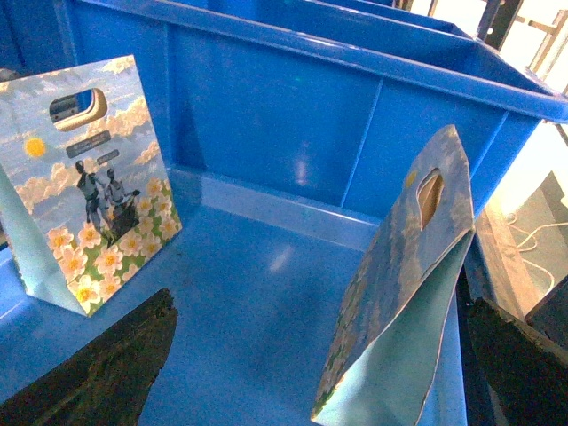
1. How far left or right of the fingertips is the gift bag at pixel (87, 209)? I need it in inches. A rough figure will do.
6 in left.
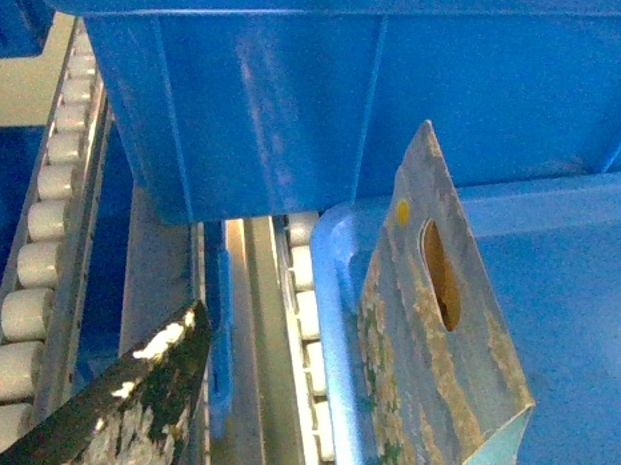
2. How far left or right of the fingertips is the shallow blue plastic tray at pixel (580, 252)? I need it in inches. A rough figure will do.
5 in right.
